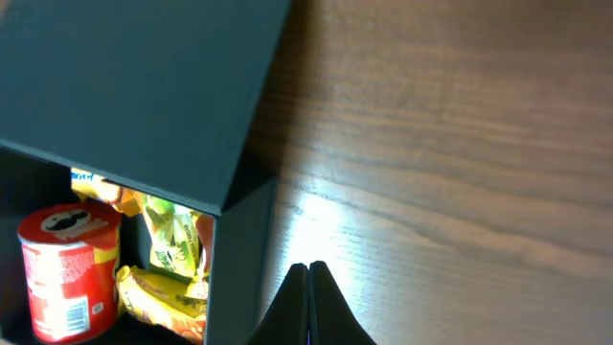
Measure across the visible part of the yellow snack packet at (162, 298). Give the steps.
Physical size ≈ 4.0 cm
Edges: (152, 324), (171, 279)
Size in pixels = √((171 − 152)² + (324 − 279)²) = 49 px
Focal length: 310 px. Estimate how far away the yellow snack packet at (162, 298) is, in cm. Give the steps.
Depth = focal length × physical size / size in pixels = 310 × 4.0 / 49 = 25.3 cm
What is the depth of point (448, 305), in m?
0.220
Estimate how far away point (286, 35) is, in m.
0.204
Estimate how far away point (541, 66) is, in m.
0.168
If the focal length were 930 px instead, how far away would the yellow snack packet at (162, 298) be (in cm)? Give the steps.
Depth = focal length × physical size / size in pixels = 930 × 4.0 / 49 = 75.9 cm
